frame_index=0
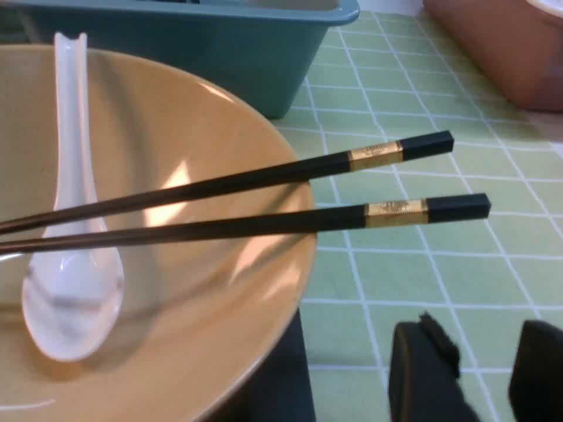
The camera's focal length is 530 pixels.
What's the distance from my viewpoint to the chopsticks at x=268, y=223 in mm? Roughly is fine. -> 181
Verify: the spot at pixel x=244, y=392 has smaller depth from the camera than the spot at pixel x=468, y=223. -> yes
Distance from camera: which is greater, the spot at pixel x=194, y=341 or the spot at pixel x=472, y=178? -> spot at pixel x=472, y=178
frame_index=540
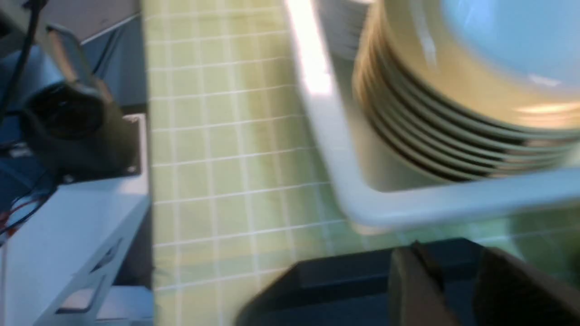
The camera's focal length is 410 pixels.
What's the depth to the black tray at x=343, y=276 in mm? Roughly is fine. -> 390
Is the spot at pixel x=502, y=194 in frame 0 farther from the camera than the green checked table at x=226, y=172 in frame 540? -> no
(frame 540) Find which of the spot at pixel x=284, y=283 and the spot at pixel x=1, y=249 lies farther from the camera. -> spot at pixel x=1, y=249
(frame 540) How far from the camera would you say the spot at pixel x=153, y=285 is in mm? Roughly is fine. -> 414
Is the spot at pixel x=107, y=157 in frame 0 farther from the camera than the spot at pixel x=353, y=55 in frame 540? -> no
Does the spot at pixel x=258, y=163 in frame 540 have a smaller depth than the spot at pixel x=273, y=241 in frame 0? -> no
